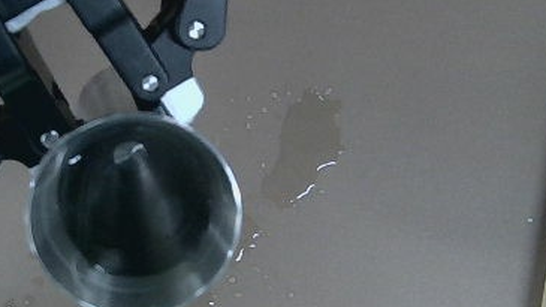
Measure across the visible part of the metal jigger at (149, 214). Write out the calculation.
True size ≈ 4.8 cm
Edges: (27, 214), (240, 214)
Size in the image = 240 - 27 = 213 px
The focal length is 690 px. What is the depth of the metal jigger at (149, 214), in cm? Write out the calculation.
Distance from the camera = focal length · true size / size in the image = 690 · 4.8 / 213 = 15.5 cm
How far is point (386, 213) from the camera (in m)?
0.357
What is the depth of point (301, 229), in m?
0.357
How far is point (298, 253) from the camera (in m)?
0.357
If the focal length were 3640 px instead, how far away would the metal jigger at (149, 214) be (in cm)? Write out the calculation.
Distance from the camera = focal length · true size / size in the image = 3640 · 4.8 / 213 = 82.0 cm
